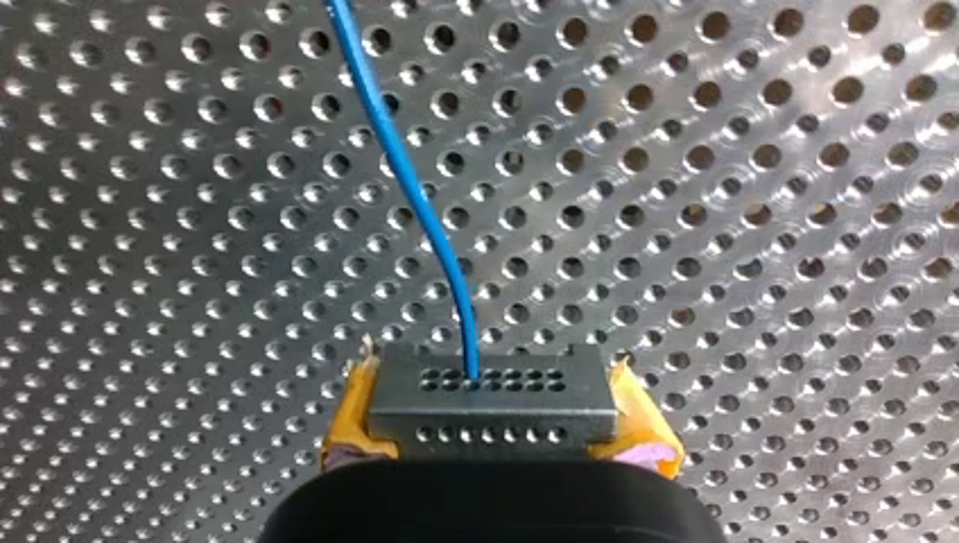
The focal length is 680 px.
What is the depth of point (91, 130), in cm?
24.0
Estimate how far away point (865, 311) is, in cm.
24.1
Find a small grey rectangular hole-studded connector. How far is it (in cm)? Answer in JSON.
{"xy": [534, 412], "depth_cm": 11.3}
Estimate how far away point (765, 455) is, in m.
0.277
